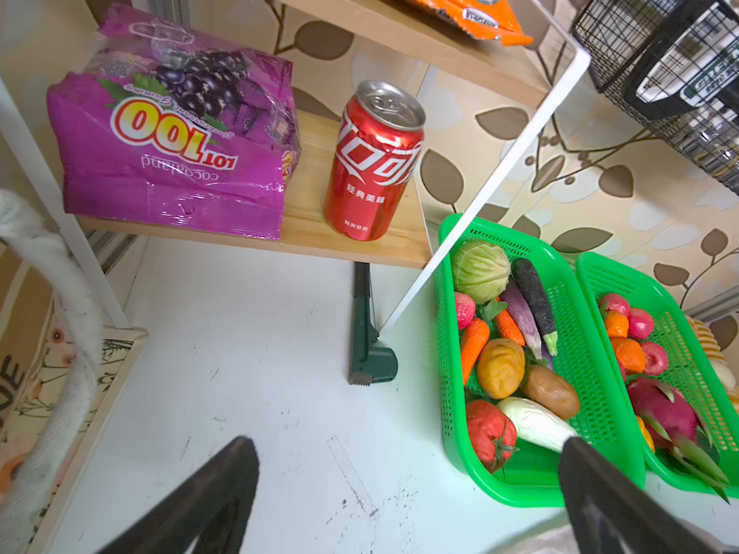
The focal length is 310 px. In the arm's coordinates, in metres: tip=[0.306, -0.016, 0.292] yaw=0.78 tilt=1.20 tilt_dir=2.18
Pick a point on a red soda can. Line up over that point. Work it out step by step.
Red soda can: at (384, 117)
Going straight down, the gripper lands at: (285, 527)
Offset right in the image ≈ -0.017 m (as if seen from straight overhead; perspective puts the point's pixel right of the landing spot)
Offset up in the image ≈ 0.201 m
Image right, in the arm's axes = (cos(yaw), sin(yaw)) = (cos(0.78), sin(0.78)) = (0.711, 0.703)
Image up, in the arm's axes = (-sin(yaw), cos(yaw)) = (-0.703, 0.711)
Move = offset right · image right + offset up · image up = -0.017 · (0.711, 0.703) + 0.201 · (-0.703, 0.711) = (-0.153, 0.131) m
New position = tip + move = (0.306, -0.016) + (-0.153, 0.131) = (0.153, 0.115) m
Distance to move = √((-0.153)² + 0.131²) = 0.201 m
Lined up before the move (within 0.02 m)? 0.201 ≥ 0.02, so no
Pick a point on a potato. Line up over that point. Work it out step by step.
Potato: at (548, 389)
Going straight down, the gripper lands at: (285, 527)
Offset right in the image ≈ 0.310 m
Offset up in the image ≈ 0.145 m
Image right, in the arm's axes = (cos(yaw), sin(yaw)) = (cos(0.78), sin(0.78)) = (0.711, 0.703)
Image up, in the arm's axes = (-sin(yaw), cos(yaw)) = (-0.703, 0.711)
Move = offset right · image right + offset up · image up = 0.310 · (0.711, 0.703) + 0.145 · (-0.703, 0.711) = (0.118, 0.321) m
New position = tip + move = (0.306, -0.016) + (0.118, 0.321) = (0.424, 0.305) m
Distance to move = √(0.118² + 0.321²) = 0.342 m
Lined up before the move (within 0.02 m)? 0.342 ≥ 0.02, so no
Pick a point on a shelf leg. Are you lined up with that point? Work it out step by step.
Shelf leg: at (579, 64)
Going straight down, the gripper lands at: (285, 527)
Offset right in the image ≈ 0.077 m
Offset up in the image ≈ 0.186 m
Image right, in the arm's axes = (cos(yaw), sin(yaw)) = (cos(0.78), sin(0.78)) = (0.711, 0.703)
Image up, in the arm's axes = (-sin(yaw), cos(yaw)) = (-0.703, 0.711)
Move = offset right · image right + offset up · image up = 0.077 · (0.711, 0.703) + 0.186 · (-0.703, 0.711) = (-0.076, 0.186) m
New position = tip + move = (0.306, -0.016) + (-0.076, 0.186) = (0.230, 0.170) m
Distance to move = √((-0.076)² + 0.186²) = 0.201 m
Lined up (within 0.02 m)? 0.201 ≥ 0.02, so no
